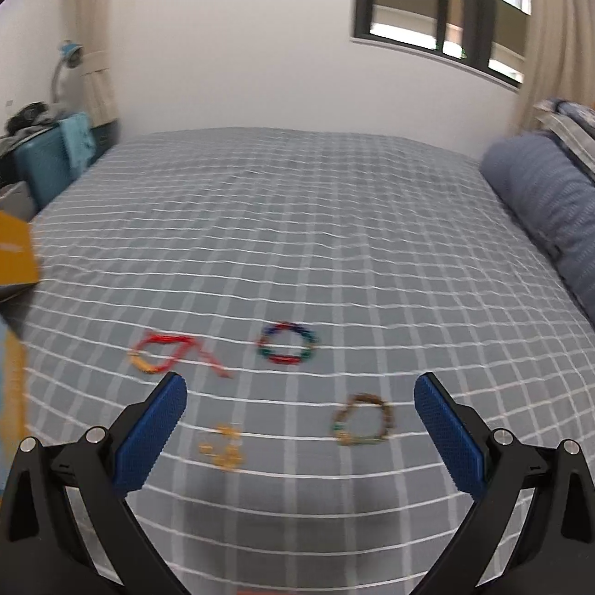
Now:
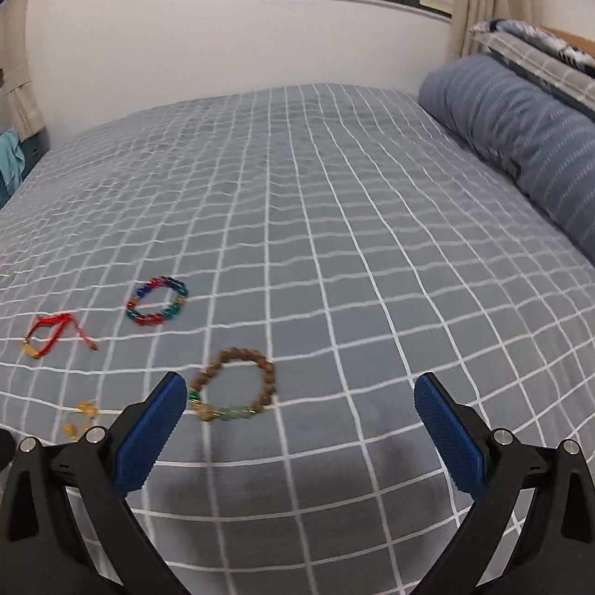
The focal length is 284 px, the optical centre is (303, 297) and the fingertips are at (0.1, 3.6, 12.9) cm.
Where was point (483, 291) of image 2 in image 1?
[522, 366]
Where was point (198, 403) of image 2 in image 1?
[340, 432]
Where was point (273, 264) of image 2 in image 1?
[382, 327]
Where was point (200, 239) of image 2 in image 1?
[314, 289]
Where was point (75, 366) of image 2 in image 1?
[206, 390]
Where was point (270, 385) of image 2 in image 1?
[388, 422]
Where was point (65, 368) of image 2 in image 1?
[192, 389]
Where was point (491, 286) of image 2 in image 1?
[528, 362]
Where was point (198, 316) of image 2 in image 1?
[326, 363]
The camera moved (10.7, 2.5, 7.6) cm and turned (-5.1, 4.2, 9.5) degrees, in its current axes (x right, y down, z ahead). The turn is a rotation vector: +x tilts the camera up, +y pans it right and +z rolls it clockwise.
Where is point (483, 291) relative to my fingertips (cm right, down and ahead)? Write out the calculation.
In image 1: (522, 366)
Lens distortion: too large to triangulate
Estimated depth ≈ 25.1 cm
Right of the camera ≈ 18.7 cm
Down from the camera ≈ -0.7 cm
From the fingertips = (right, down, depth) − fingertips = (18.7, -0.7, 25.1) − (0.1, 3.6, 12.9) = (18.6, -4.3, 12.2) cm
Between the fingers? no
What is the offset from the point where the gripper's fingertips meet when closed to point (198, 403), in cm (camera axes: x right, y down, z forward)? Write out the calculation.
In image 1: (340, 432)
Lens distortion: too large to triangulate
Estimated depth ≈ 17.6 cm
Right of the camera ≈ -7.2 cm
Down from the camera ≈ 7.3 cm
From the fingertips = (right, down, depth) − fingertips = (-7.2, 7.3, 17.6) − (0.1, 3.6, 12.9) = (-7.3, 3.7, 4.7) cm
Between the fingers? no
